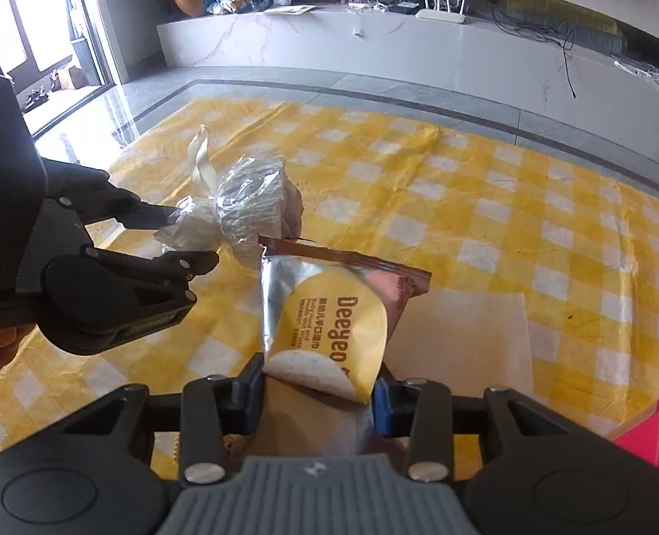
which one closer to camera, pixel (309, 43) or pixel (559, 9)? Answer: pixel (559, 9)
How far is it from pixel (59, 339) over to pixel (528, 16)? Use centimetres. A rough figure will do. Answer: 184 cm
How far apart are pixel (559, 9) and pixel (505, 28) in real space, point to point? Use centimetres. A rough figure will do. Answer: 31 cm
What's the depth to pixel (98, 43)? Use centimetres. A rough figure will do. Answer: 175 cm
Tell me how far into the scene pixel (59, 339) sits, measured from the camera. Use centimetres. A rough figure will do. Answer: 12 cm
